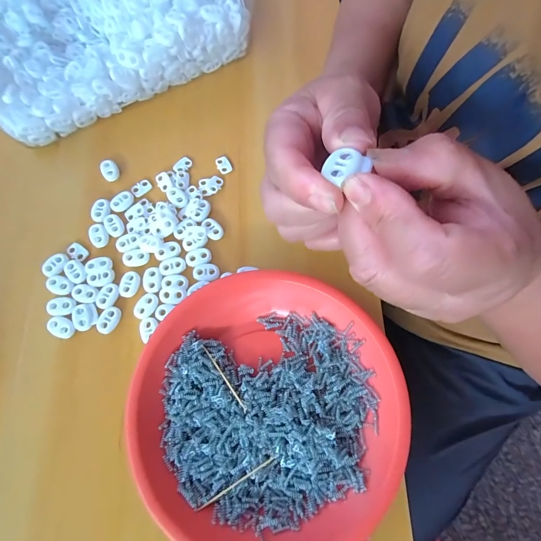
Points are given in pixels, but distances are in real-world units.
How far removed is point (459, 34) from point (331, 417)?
10.34 inches

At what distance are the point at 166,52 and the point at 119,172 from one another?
11.8 centimetres

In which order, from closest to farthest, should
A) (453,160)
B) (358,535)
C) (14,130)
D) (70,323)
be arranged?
1. (453,160)
2. (358,535)
3. (70,323)
4. (14,130)

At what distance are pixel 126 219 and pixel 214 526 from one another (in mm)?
249

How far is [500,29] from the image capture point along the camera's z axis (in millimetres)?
175

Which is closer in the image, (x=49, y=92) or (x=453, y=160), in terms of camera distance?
(x=453, y=160)

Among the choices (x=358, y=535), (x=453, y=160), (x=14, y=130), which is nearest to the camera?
(x=453, y=160)

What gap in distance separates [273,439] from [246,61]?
0.374 m

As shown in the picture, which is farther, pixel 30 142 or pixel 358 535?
pixel 30 142

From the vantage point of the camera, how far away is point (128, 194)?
0.973 feet

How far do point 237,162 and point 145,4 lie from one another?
19.1cm

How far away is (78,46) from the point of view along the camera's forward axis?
0.335m

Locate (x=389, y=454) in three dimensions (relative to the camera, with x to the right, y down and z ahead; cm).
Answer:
(8.2, 12.8, 22.2)

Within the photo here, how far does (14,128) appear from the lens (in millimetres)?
287

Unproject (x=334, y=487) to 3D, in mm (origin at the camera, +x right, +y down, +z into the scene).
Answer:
(44, 150, 222)

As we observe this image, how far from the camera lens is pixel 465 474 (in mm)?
303

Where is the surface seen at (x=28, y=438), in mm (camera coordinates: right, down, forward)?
(-183, 127, 242)

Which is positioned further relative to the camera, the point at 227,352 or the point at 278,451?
the point at 227,352

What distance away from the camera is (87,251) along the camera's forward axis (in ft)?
0.932

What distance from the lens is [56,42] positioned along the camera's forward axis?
13.28 inches

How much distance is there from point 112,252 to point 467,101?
289 mm

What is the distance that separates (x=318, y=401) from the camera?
0.242m

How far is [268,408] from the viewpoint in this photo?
0.776 feet
